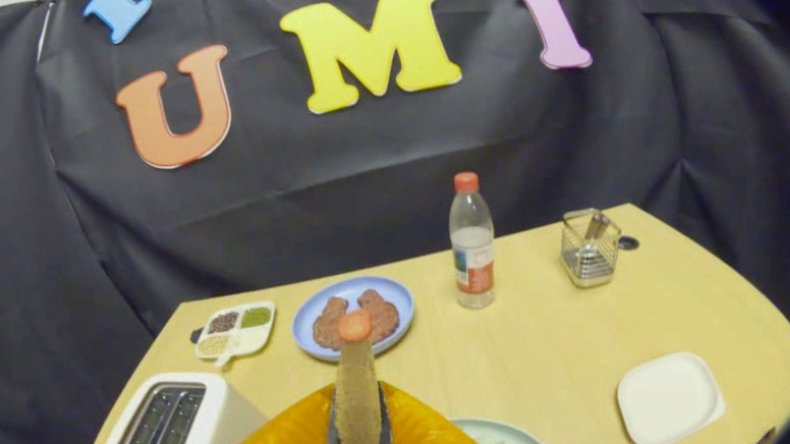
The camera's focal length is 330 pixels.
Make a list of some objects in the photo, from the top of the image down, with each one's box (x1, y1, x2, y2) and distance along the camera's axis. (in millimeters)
1. clear plastic bottle: [449, 172, 495, 309]; 435 mm
2. wire metal basket: [561, 208, 621, 287]; 426 mm
3. blue plate: [292, 276, 414, 363]; 579 mm
4. white divided sauce dish: [195, 301, 276, 368]; 535 mm

